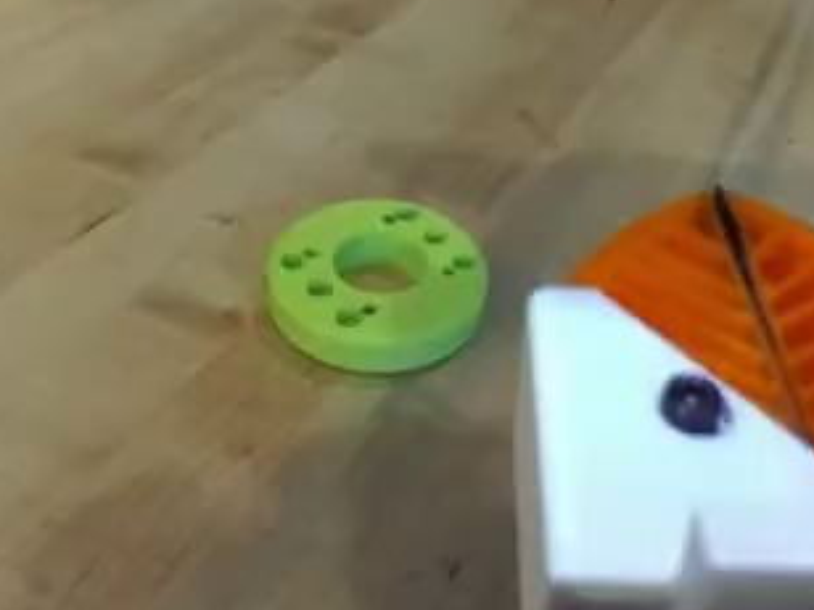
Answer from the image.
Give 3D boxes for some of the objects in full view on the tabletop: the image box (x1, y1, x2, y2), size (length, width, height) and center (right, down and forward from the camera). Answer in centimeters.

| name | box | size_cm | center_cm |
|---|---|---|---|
| green round disc | [267, 198, 489, 372] | [8.7, 8.3, 2.1] | [-1.3, -0.7, 40.7] |

